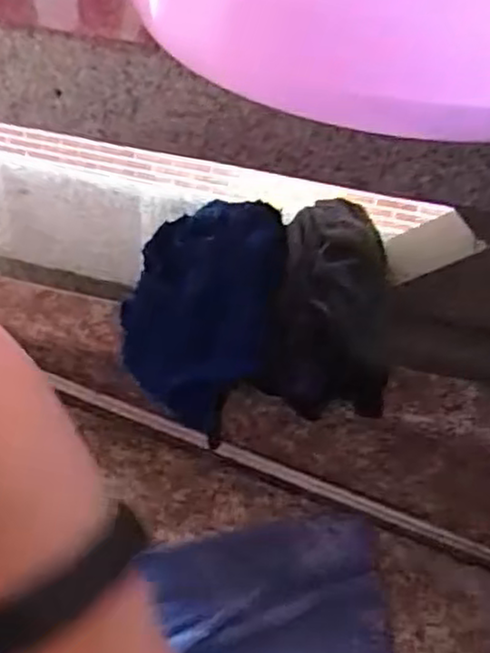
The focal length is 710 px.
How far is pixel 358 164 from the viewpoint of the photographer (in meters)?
0.35

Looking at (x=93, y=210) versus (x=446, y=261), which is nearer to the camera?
(x=446, y=261)

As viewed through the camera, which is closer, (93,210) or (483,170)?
(483,170)

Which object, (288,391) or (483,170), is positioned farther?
(288,391)

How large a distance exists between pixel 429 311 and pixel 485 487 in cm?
11.6

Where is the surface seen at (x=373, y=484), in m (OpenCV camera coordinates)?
(0.083, 0.103, 0.467)

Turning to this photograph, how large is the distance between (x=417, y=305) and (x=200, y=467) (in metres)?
0.18

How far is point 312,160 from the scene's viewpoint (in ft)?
1.16

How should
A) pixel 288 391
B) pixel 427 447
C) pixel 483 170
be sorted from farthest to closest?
pixel 427 447 → pixel 288 391 → pixel 483 170

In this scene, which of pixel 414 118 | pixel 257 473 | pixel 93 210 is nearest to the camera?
pixel 414 118

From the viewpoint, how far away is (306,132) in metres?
0.34

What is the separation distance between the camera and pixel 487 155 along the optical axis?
1.093ft

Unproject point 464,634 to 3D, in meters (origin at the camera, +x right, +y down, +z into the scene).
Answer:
(0.132, 0.186, 0.437)

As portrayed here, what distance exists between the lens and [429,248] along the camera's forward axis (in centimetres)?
47.2

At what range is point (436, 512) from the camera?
47.2 cm

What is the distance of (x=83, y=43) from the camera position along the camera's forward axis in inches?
13.36

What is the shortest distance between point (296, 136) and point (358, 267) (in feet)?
0.33

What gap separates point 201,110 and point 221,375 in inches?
5.50

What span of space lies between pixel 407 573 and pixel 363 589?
0.04 meters

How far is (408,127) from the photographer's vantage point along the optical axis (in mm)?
266

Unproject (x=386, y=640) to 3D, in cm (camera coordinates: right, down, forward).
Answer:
(8.1, 18.1, 41.4)

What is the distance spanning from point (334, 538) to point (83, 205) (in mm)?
312

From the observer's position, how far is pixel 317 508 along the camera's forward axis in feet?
1.54
